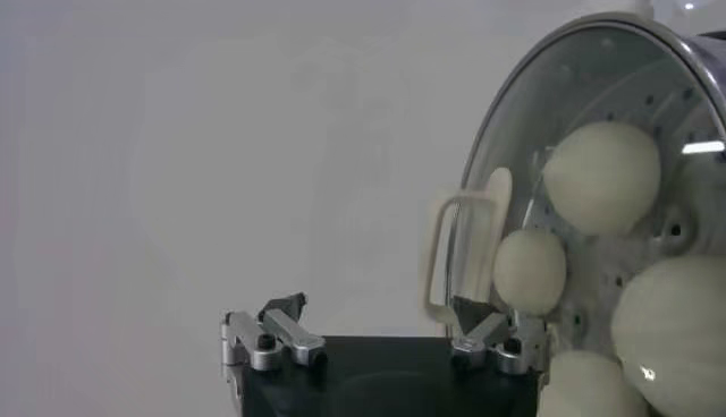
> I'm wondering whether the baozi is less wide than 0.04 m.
no
